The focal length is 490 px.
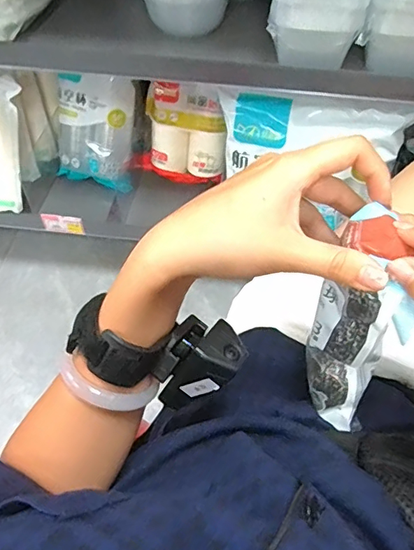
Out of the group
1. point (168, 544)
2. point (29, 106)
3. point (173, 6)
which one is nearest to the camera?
point (168, 544)

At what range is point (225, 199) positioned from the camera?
254 mm

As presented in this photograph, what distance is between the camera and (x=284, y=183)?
0.827 ft

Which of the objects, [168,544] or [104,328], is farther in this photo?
[104,328]

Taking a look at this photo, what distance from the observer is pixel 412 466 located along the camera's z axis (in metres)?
0.297

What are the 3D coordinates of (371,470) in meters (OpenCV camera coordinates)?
(0.104, 0.123, 0.303)

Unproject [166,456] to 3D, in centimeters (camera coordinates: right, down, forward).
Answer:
(-2.8, 12.4, 33.6)

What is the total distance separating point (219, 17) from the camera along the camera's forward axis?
27.62 inches

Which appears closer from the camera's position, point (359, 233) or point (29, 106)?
point (359, 233)

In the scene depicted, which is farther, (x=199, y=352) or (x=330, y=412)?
(x=330, y=412)

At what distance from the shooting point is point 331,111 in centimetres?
71.6

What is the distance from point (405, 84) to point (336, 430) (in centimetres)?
51.6

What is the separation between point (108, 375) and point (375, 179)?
0.187 m

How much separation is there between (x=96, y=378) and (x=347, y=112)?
580mm

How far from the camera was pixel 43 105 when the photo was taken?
2.896 ft

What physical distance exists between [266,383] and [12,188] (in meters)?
0.648

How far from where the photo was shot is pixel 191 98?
2.672 ft

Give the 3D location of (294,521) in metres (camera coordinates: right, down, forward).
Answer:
(0.037, 0.103, 0.203)

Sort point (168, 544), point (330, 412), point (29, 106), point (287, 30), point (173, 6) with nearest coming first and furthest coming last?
point (168, 544) → point (330, 412) → point (287, 30) → point (173, 6) → point (29, 106)

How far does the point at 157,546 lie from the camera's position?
0.610 feet

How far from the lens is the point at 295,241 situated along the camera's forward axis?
24.8 centimetres

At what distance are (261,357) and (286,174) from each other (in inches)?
7.41

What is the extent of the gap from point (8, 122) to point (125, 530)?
2.541ft
